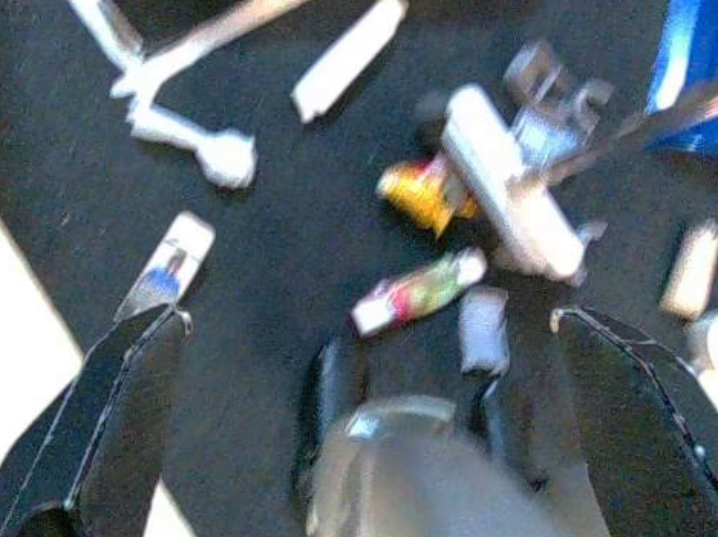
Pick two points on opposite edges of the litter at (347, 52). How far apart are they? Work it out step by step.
Real size ≈ 4.3 cm
Edge pixels: (335, 42), (365, 68)
Apparent size = sqrt((365 - 335)^2 + (68 - 42)^2) = 40 px
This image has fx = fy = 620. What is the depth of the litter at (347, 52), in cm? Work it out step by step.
Distance = focal length * real size / apparent size = 620 * 4.3 / 40 = 66.7 cm
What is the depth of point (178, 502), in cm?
64.3
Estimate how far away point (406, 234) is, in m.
0.698
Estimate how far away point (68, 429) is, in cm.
7.4
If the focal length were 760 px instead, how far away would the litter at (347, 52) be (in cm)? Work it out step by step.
Distance = focal length * real size / apparent size = 760 * 4.3 / 40 = 81.7 cm
